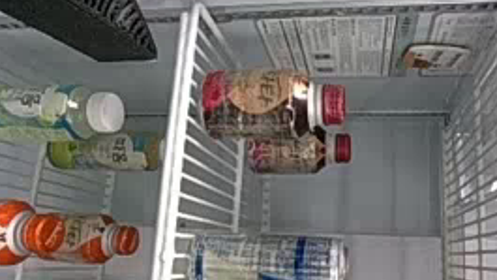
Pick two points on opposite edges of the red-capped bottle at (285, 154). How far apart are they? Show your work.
Real size ≈ 12.6 cm
Edge pixels: (250, 161), (350, 144)
Apparent size = √((350 - 250)² + (161 - 144)²) = 101 px
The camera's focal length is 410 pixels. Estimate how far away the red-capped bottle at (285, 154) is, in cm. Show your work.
Distance = focal length × real size / apparent size = 410 × 12.6 / 101 = 51.1 cm
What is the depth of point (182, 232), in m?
0.35
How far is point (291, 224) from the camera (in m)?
0.66
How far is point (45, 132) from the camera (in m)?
0.41
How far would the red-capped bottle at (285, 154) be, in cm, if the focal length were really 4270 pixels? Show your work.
Distance = focal length × real size / apparent size = 4270 × 12.6 / 101 = 532.7 cm
